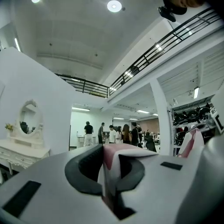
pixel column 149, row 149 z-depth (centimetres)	194
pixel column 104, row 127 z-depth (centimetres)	452
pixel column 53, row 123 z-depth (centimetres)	94
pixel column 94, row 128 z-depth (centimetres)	403
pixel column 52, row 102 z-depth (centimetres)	98
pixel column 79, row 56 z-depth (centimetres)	350
